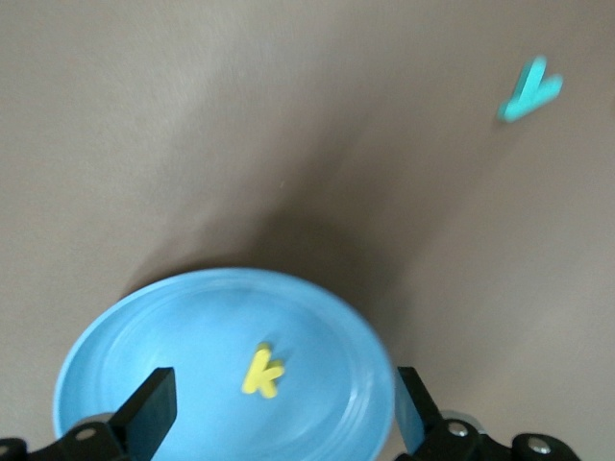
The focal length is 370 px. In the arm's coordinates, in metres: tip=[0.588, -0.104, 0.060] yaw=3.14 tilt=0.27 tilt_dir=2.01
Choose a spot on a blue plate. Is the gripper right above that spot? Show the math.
Blue plate: at (193, 327)
Where the gripper would land: (280, 306)
Offset right in the image ≈ -0.052 m
Offset up in the image ≈ -0.010 m
Image right, in the arm's axes = (cos(yaw), sin(yaw)) = (cos(3.14), sin(3.14)) = (-1.000, 0.002)
Image up, in the arm's axes = (-sin(yaw), cos(yaw)) = (-0.002, -1.000)
Move = offset right × image right + offset up × image up = -0.052 × (-1.000, 0.002) + (-0.010) × (-0.002, -1.000) = (0.052, 0.010) m
New position = tip + move = (0.588, -0.104) + (0.052, 0.010) = (0.640, -0.094) m
Distance to move = √(0.052² + 0.010²) = 0.053 m
Lined up (within 0.02 m)? 0.053 ≥ 0.02, so no
